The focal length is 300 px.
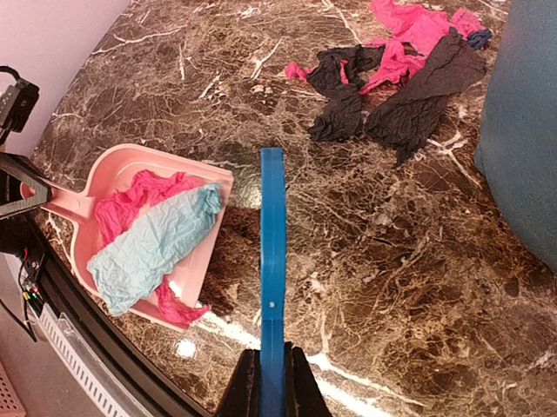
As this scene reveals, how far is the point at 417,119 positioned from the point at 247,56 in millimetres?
224

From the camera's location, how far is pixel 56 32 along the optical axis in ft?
1.519

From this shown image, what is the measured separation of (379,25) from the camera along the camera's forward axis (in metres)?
0.295

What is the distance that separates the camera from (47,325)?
0.354m

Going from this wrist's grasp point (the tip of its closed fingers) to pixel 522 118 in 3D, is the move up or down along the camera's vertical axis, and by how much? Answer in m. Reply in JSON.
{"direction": "up", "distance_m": 0.100}

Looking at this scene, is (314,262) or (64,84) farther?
(64,84)

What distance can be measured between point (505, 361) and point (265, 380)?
0.775 feet

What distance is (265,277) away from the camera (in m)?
0.090

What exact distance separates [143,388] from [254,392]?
29.5 cm

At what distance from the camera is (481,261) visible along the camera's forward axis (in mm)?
205

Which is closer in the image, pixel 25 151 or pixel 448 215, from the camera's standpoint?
pixel 448 215

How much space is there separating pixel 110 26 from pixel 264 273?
732 mm

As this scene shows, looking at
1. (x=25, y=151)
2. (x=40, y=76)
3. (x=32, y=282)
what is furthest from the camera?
(x=25, y=151)

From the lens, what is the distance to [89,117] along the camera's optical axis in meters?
0.443

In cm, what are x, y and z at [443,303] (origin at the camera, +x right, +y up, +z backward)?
(14.2, -7.8, -20.8)

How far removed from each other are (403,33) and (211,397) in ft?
1.418

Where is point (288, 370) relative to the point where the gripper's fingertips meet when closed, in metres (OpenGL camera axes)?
(0.005, 0.005, 0.015)

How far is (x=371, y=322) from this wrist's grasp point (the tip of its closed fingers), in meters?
0.161

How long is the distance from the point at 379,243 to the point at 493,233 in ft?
0.347

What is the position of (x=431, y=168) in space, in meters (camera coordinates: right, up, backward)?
(0.144, 0.036, -0.239)

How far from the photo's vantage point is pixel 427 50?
0.238m

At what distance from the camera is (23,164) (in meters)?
0.225

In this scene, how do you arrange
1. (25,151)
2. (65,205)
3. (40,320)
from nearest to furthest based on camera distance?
(65,205) < (40,320) < (25,151)

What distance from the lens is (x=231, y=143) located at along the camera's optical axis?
31.6 cm

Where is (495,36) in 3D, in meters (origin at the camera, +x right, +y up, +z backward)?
(0.266, 0.203, -0.241)

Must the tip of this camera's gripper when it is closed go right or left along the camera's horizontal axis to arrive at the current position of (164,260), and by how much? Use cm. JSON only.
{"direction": "left", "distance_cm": 8.4}

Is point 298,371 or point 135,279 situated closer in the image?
point 298,371
